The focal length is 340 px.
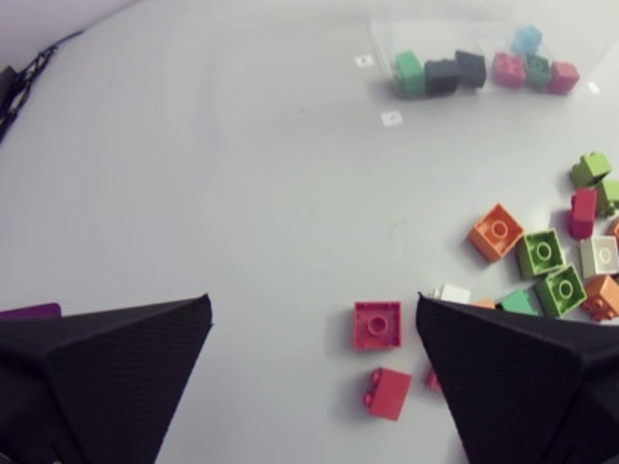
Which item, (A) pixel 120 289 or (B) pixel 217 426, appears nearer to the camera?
(B) pixel 217 426

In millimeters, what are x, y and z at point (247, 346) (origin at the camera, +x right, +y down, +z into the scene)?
(-47, 87, 241)

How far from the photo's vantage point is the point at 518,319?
64mm

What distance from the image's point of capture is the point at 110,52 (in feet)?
1.39

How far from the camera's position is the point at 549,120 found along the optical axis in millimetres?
267

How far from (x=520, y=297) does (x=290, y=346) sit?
167mm

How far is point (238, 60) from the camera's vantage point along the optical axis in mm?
353

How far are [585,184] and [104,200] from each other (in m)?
0.47

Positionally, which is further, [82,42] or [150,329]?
[82,42]

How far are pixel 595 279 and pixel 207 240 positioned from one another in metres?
0.33

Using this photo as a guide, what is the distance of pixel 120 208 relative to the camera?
0.30 m

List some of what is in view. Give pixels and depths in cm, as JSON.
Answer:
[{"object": "red brick", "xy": [374, 325], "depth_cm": 21.8}]

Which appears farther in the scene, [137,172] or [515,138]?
[137,172]

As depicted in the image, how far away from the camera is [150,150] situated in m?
0.32

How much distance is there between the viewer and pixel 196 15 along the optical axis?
0.41 metres

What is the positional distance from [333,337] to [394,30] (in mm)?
338

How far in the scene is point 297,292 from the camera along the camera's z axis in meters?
0.25

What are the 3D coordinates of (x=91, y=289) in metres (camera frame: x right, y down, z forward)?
(-0.215, 0.059, 0.279)
